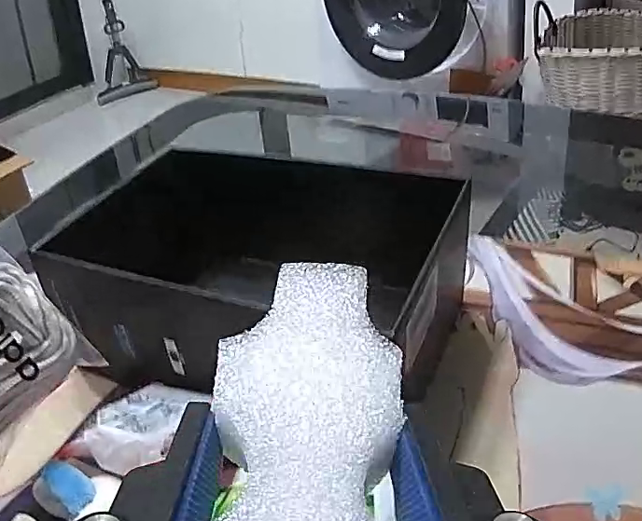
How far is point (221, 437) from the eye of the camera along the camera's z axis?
110mm

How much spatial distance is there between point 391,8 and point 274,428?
5.101ft

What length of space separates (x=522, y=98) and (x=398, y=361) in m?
1.40

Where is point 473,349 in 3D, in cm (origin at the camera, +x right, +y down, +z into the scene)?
(7.5, 4.3, 27.2)

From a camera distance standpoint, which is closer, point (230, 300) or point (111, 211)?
point (230, 300)

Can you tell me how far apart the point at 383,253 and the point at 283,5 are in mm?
1695

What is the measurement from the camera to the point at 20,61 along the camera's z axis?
204.5 centimetres

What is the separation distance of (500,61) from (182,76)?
1391 mm

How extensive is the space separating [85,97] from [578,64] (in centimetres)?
205.6

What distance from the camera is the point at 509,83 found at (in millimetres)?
1306

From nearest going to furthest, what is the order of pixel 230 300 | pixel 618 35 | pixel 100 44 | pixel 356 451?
pixel 356 451
pixel 230 300
pixel 618 35
pixel 100 44

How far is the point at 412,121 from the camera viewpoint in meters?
0.59

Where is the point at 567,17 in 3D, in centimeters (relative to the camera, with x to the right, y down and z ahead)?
(56.5, -55.9, 114.1)

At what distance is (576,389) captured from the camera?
242 millimetres

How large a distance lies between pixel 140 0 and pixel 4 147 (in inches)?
48.46

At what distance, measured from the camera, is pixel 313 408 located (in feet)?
0.36

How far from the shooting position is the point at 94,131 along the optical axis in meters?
1.99

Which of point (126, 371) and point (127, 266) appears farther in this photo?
point (127, 266)

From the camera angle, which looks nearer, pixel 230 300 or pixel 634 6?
pixel 230 300

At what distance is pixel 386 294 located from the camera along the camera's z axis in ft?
1.02

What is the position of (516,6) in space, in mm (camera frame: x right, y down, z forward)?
(479, -624, 1247)

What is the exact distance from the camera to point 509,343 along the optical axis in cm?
27.2

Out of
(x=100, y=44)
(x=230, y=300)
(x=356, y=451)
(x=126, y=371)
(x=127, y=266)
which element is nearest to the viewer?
(x=356, y=451)
